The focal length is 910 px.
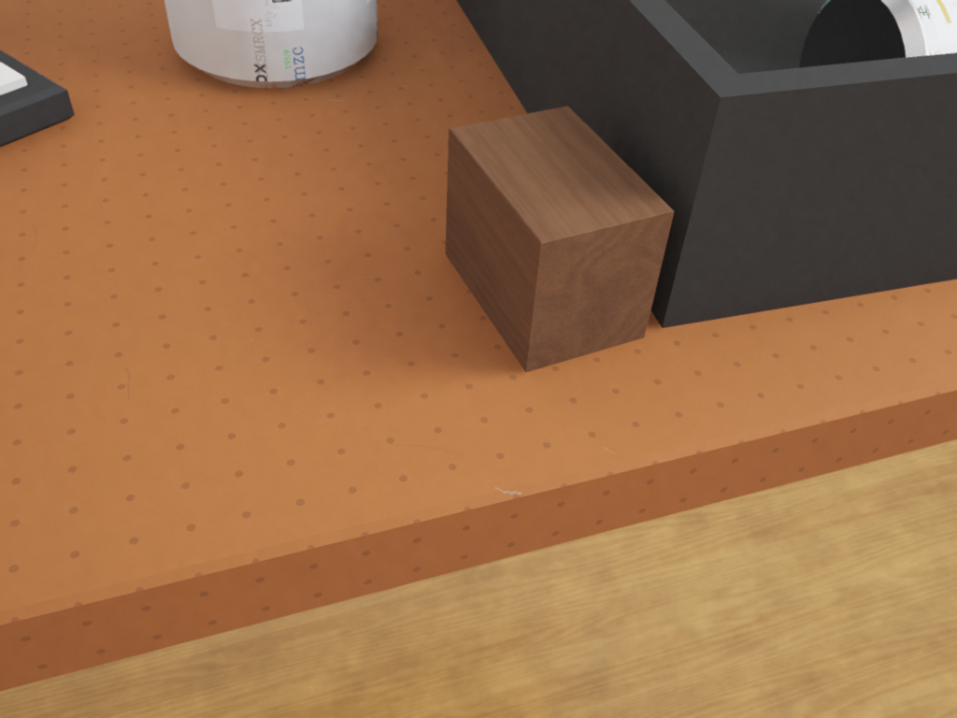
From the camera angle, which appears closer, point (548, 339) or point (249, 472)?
point (249, 472)

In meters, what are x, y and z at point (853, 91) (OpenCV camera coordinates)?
(0.094, -0.067, 0.229)

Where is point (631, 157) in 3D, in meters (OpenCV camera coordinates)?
(0.046, -0.060, 0.273)

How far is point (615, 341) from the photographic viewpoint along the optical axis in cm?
26.3

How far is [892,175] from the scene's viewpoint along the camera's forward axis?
25.4cm

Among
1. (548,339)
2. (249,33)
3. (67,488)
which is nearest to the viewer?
(67,488)

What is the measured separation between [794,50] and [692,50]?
0.640 ft

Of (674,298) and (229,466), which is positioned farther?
(674,298)

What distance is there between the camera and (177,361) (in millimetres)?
252

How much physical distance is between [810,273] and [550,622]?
103.6 cm

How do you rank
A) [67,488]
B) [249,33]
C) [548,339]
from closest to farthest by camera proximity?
[67,488]
[548,339]
[249,33]

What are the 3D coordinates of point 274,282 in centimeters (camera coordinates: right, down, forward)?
(-6.2, -2.3, 27.8)

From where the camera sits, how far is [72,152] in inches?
12.75

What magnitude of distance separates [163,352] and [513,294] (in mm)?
99

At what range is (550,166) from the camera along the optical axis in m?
0.25

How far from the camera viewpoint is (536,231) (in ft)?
0.74

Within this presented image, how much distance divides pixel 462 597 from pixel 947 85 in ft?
3.62

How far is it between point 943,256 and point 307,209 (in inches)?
8.06

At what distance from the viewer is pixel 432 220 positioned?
0.30 meters

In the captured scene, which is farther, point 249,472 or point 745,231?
point 745,231

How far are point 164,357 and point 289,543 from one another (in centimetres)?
7.3

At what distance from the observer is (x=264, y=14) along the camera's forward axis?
0.34 m

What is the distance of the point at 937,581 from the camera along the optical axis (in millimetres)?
1312
